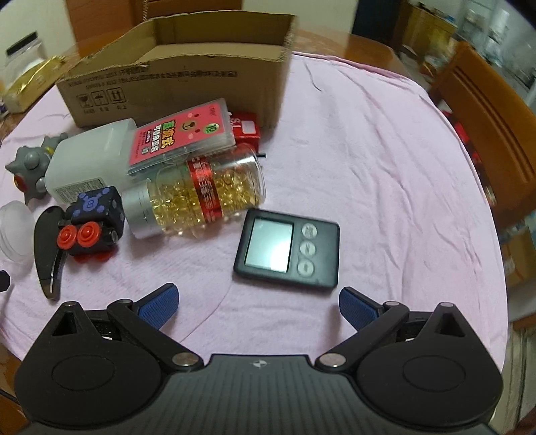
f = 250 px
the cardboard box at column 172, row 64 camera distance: 6 inches
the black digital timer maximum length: 3 inches
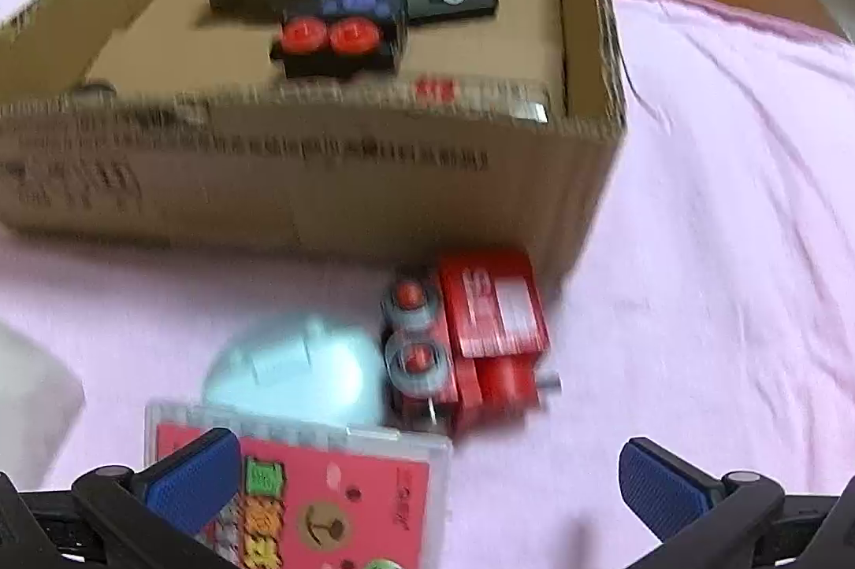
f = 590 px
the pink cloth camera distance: 8 inches
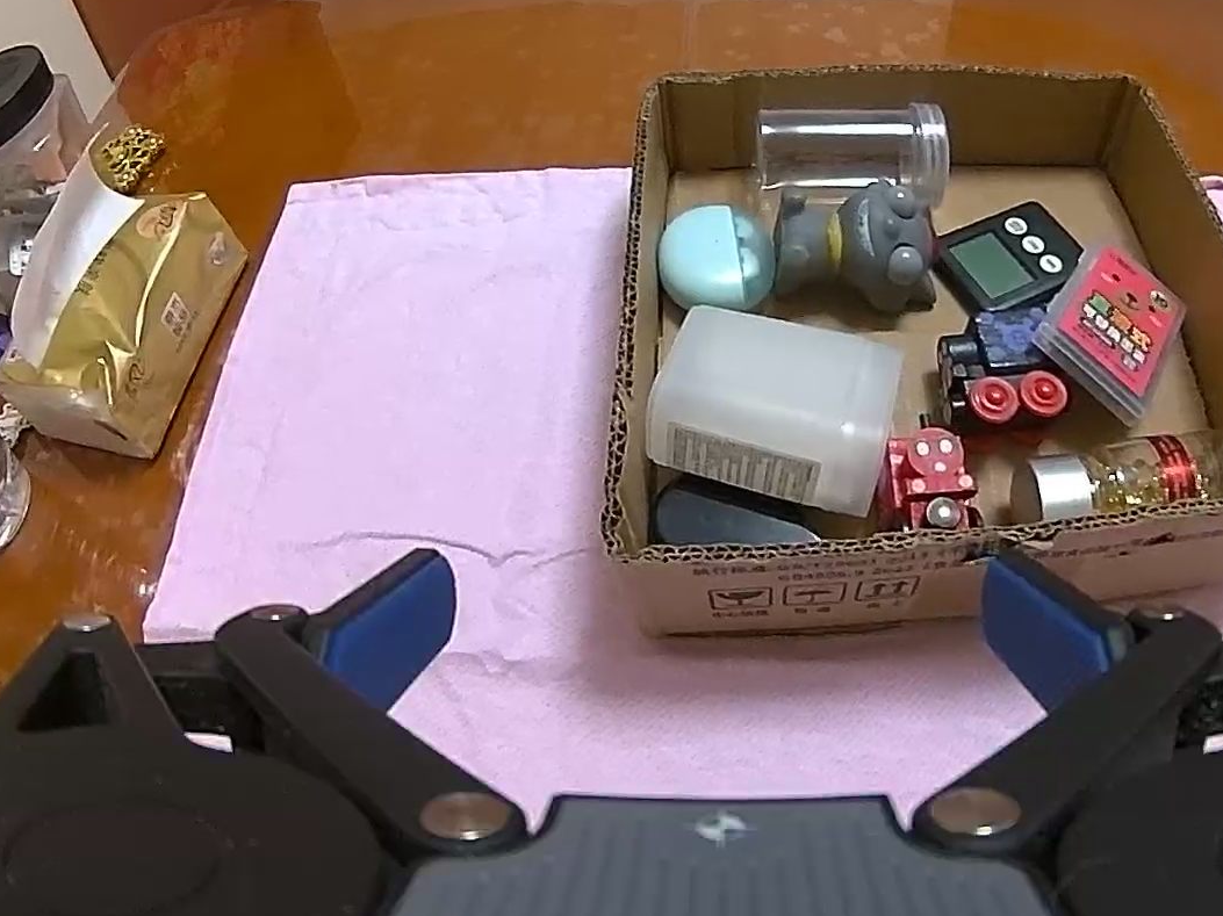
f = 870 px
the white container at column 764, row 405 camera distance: 11 inches
